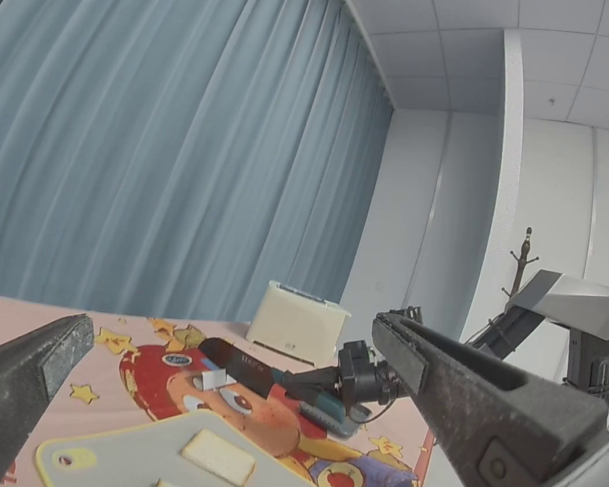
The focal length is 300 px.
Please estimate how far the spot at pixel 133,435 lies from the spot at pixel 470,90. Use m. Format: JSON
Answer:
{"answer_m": 3.3}
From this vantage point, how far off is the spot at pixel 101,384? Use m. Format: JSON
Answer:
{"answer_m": 0.3}
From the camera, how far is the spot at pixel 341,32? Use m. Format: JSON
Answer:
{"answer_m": 1.9}
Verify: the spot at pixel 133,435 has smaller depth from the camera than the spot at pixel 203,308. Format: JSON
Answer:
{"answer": true}
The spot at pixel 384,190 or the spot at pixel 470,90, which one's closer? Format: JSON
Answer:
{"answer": "spot at pixel 470,90"}
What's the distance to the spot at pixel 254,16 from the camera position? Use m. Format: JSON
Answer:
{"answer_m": 1.2}
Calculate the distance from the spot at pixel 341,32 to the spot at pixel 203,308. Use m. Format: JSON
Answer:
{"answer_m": 2.1}
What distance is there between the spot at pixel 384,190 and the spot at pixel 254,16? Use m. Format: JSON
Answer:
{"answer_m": 2.3}
